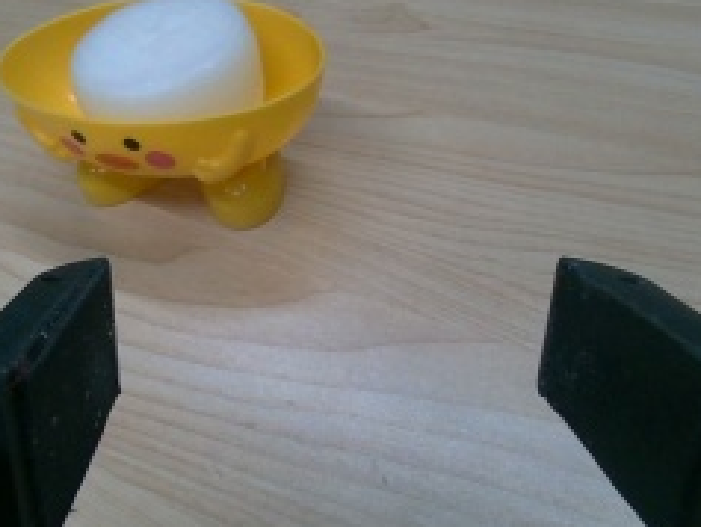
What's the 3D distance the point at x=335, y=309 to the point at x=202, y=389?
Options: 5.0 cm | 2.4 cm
5.0 cm

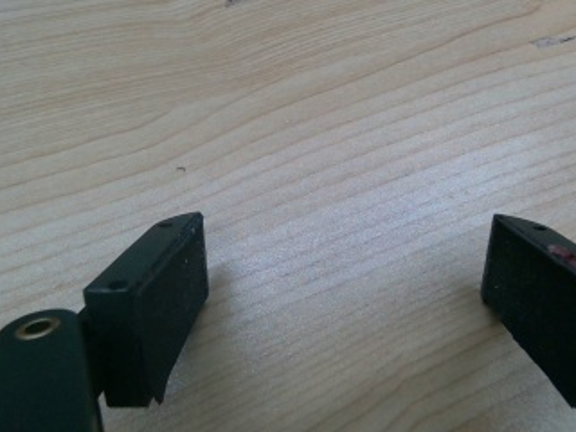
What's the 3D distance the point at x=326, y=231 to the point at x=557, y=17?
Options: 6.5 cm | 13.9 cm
13.9 cm

